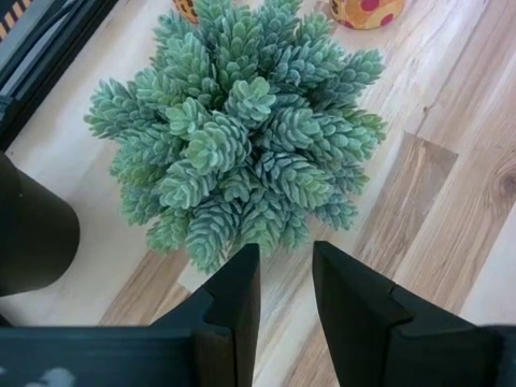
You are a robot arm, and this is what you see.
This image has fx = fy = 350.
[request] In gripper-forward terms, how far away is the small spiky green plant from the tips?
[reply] 4.8 centimeters
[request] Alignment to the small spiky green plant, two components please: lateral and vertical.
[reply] 1.6 centimeters left and 3.4 centimeters up
